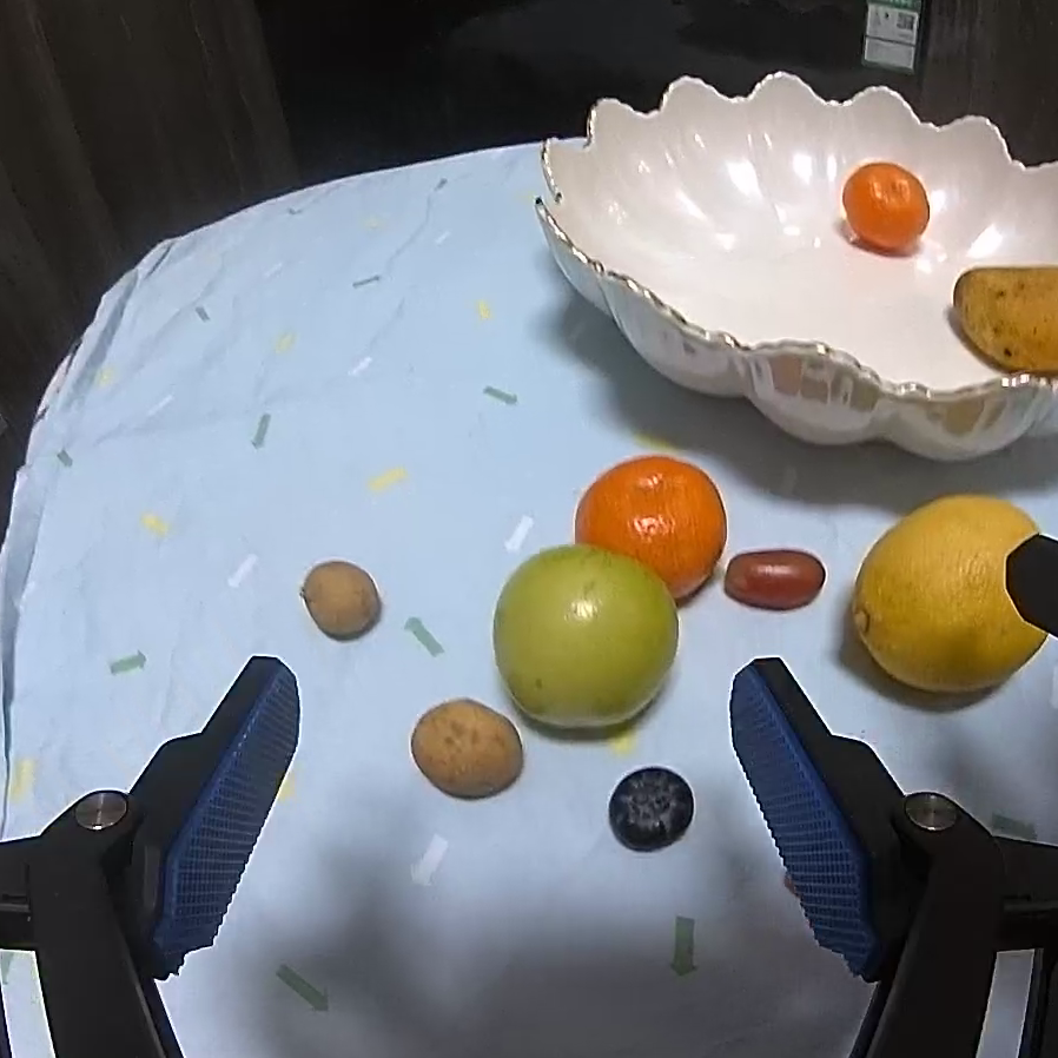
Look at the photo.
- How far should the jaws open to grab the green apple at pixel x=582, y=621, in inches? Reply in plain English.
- The breadth of the green apple at pixel x=582, y=621 is about 1.8in.
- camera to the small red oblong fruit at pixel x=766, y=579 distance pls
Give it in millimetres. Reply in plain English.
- Seen from the camera, the small red oblong fruit at pixel x=766, y=579 lies at a depth of 207mm.
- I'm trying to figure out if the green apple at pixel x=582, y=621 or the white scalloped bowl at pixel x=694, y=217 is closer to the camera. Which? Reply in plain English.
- Depth-wise, of the green apple at pixel x=582, y=621 and the white scalloped bowl at pixel x=694, y=217, the nearer is the green apple.
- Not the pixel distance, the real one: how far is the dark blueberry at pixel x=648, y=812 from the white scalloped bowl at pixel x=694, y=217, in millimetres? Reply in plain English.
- The distance separating the dark blueberry at pixel x=648, y=812 and the white scalloped bowl at pixel x=694, y=217 is roughly 295mm.
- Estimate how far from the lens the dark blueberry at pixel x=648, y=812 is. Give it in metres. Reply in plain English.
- The z-distance from the camera to the dark blueberry at pixel x=648, y=812 is 0.162m.
